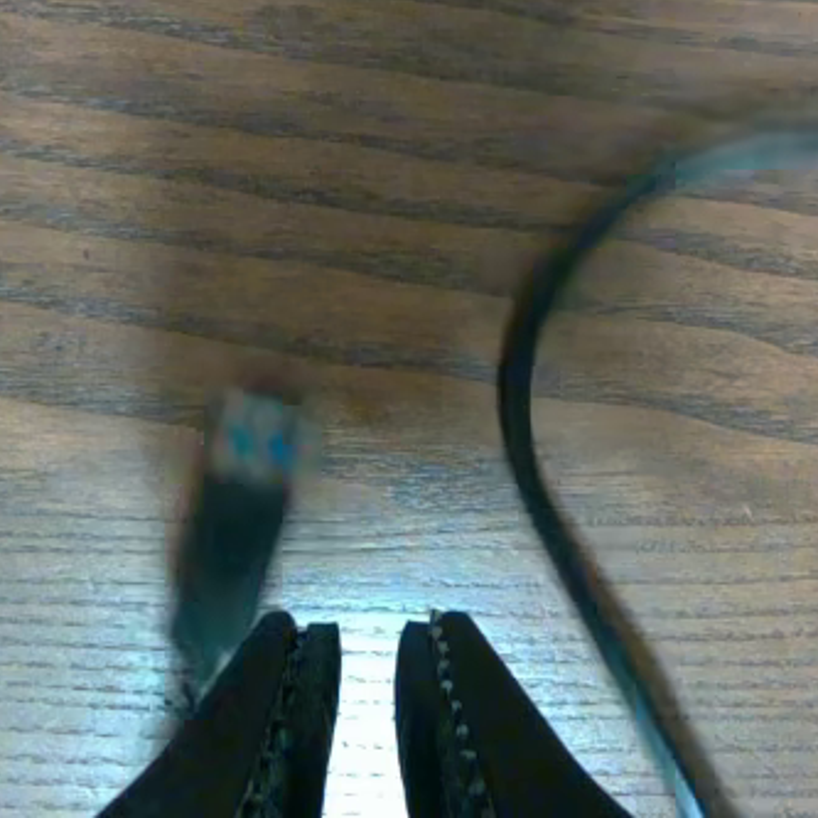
Q: Across, is the blurred plug seen at <244, 487> bigger than 3 cm? Yes or no?
A: no
Q: Please, the length of the blurred plug seen at <244, 487>? Reply in plain English.
A: The overall length of the blurred plug seen at <244, 487> works out to 5.5 cm.
